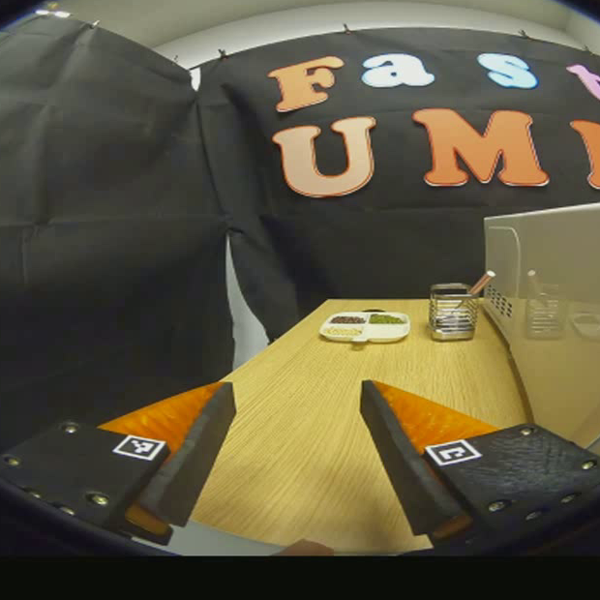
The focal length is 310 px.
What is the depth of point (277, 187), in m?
1.03
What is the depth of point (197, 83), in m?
1.06
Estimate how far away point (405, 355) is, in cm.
45.7
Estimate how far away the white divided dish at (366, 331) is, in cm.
61.7
